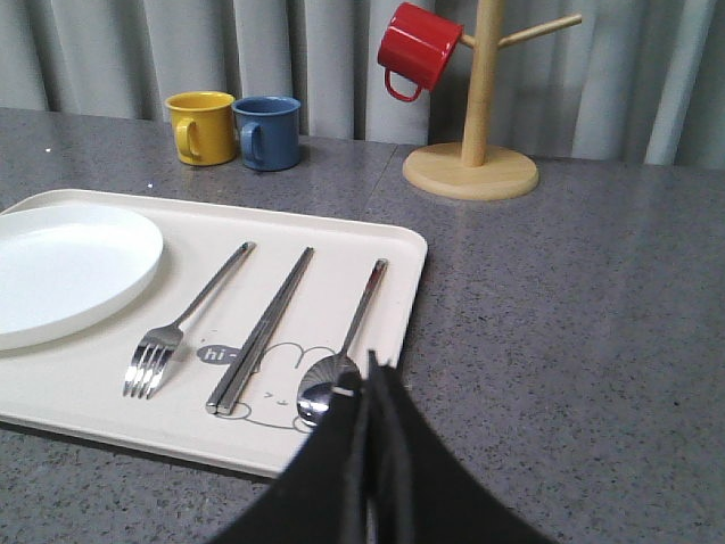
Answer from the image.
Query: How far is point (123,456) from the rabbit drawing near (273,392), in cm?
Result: 8.5 centimetres
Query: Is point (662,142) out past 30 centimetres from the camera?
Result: yes
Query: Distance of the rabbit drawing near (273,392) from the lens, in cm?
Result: 33.3 centimetres
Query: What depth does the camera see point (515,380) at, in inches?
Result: 13.6 inches
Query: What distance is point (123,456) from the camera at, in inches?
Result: 11.5 inches
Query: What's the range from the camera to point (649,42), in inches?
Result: 24.3 inches
